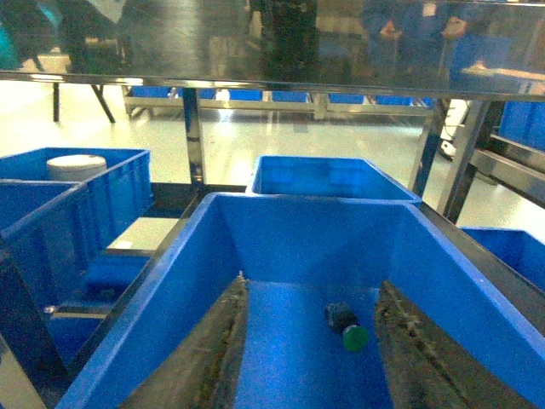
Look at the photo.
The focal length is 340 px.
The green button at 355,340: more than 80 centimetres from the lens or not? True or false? false
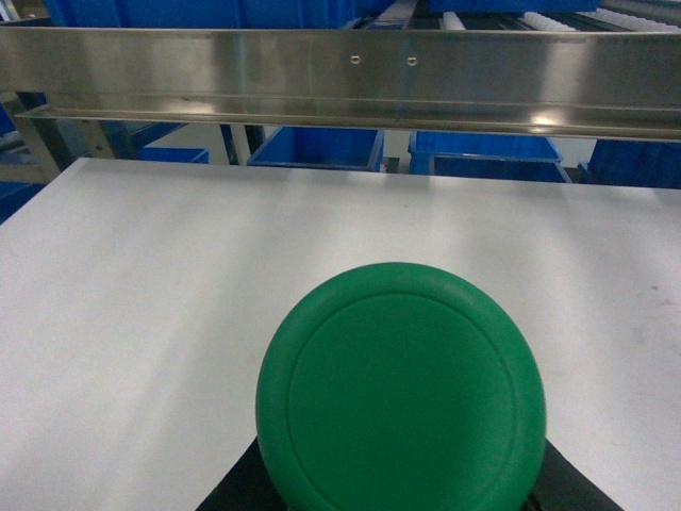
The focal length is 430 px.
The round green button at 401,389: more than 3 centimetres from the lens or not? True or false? true
